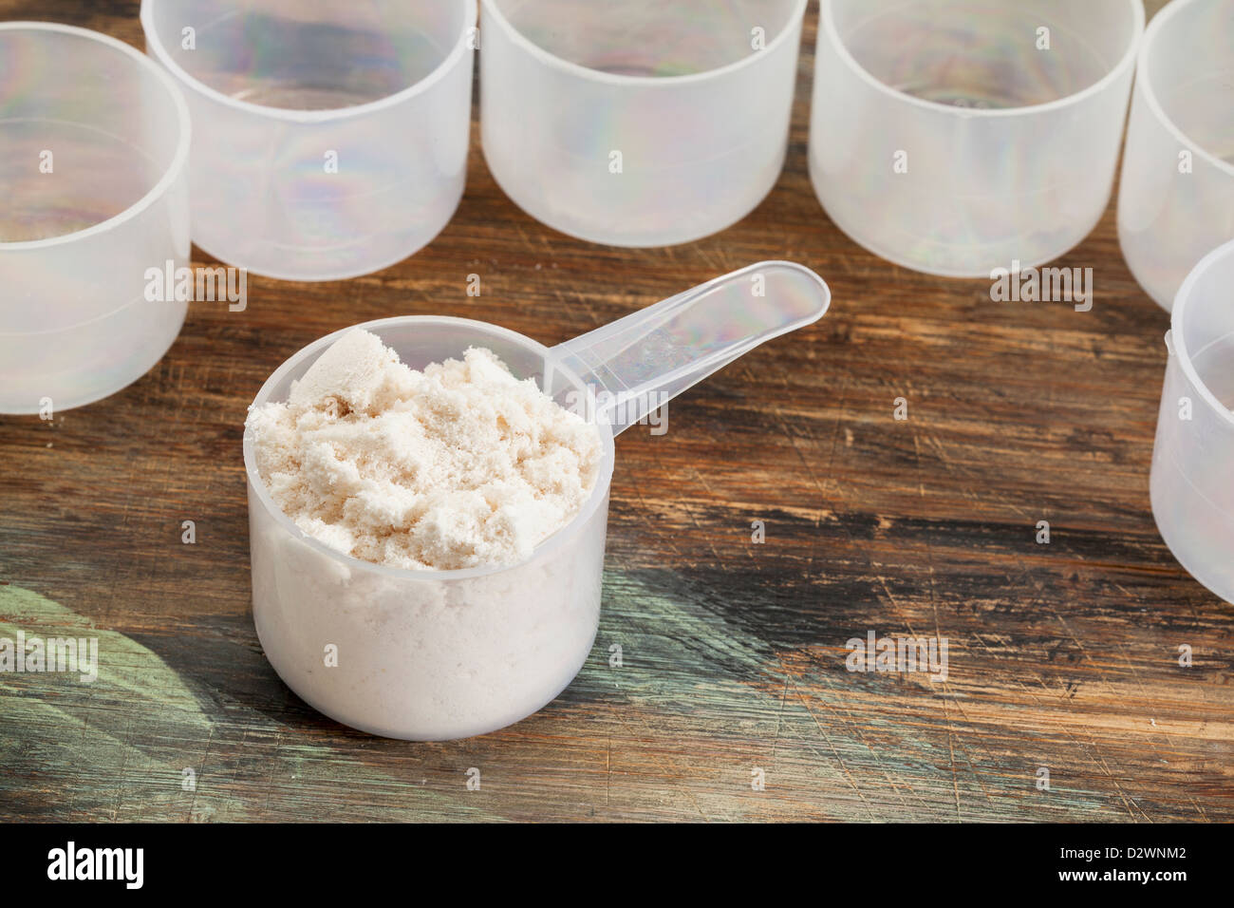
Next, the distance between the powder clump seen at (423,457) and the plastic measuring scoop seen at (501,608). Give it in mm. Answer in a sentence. The real-world distance between the powder clump seen at (423,457) and the plastic measuring scoop seen at (501,608) is approximately 27 mm.
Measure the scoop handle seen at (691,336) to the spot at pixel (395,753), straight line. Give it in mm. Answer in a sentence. The distance of the scoop handle seen at (691,336) from the spot at pixel (395,753) is about 91 mm.
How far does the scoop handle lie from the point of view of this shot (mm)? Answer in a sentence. The camera is separated from the scoop handle by 477 mm.
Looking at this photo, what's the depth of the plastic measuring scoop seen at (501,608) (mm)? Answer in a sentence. Measured from the camera, the plastic measuring scoop seen at (501,608) is 431 mm away.
